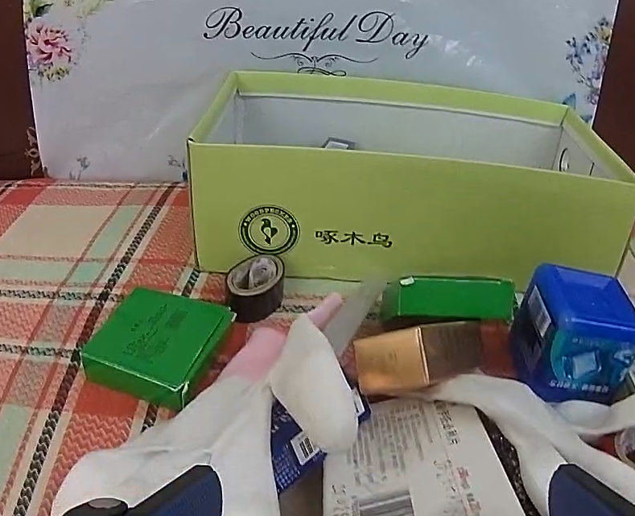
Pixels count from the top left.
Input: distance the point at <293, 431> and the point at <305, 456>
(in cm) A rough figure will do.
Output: 1
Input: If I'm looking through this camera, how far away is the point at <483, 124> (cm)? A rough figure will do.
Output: 47
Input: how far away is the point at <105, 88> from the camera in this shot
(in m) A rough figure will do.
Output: 0.47
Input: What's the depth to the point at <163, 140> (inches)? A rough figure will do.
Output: 20
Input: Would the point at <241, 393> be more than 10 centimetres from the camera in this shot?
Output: yep
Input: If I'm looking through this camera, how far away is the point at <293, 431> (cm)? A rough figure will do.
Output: 23
